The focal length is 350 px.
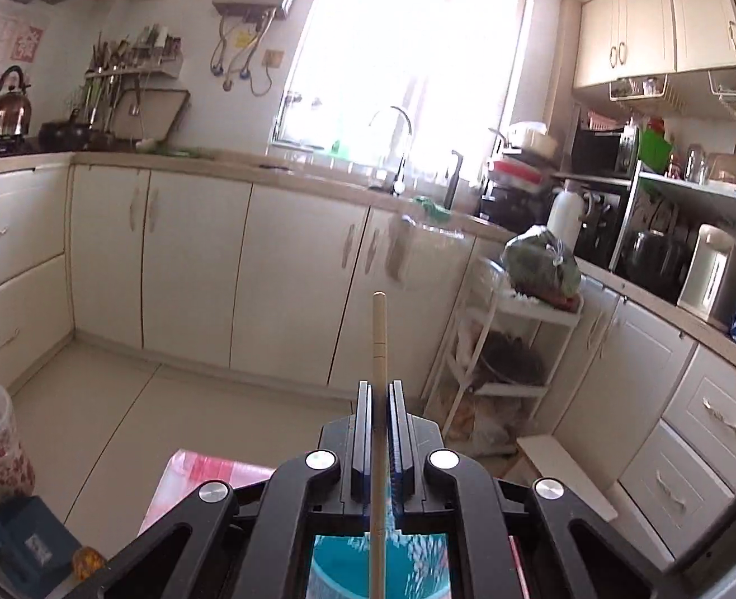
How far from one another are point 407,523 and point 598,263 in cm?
138.9

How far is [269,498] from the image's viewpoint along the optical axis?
63mm

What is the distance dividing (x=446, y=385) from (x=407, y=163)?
102.4 centimetres

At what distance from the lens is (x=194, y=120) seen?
1293 mm

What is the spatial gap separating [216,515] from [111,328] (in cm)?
140.3

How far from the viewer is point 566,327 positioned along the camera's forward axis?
1034 mm

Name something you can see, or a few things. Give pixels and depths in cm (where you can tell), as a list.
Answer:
- teal basket (343, 574)
- white rack (518, 391): 103.4 cm
- pale wooden chopstick (377, 332)

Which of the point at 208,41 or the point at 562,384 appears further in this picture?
the point at 208,41

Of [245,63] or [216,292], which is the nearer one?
[216,292]

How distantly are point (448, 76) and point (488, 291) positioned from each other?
1.19 metres

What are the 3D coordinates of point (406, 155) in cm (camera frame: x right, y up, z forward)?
(16.5, 62.7, 140.2)

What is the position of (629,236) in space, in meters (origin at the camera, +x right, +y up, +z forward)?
(0.972, 0.239, 0.997)

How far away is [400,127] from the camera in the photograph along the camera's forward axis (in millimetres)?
1474

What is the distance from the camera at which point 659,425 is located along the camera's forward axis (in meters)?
0.60

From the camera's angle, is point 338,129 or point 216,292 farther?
point 338,129

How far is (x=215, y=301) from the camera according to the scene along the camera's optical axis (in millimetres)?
1085

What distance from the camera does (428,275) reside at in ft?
3.31

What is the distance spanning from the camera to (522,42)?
1.34 meters
